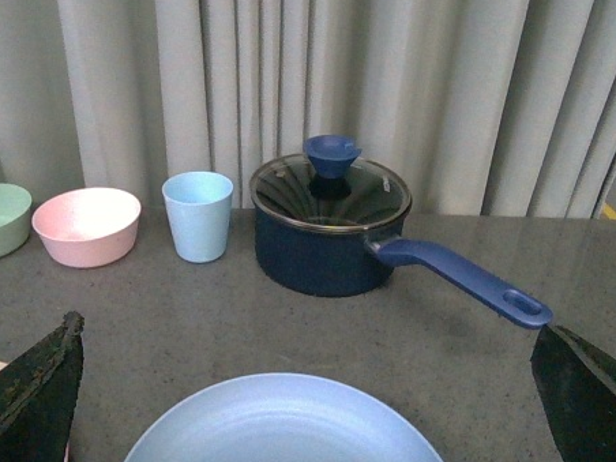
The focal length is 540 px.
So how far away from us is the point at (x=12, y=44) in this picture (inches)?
23.0 inches or so.
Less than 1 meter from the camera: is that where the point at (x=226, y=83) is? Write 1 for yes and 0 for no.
1
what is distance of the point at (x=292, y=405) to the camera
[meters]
It's about 0.422 meters away.
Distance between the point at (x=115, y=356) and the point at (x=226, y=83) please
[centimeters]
Close to 32.1 centimeters.
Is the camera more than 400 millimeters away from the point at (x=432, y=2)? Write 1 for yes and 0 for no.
1
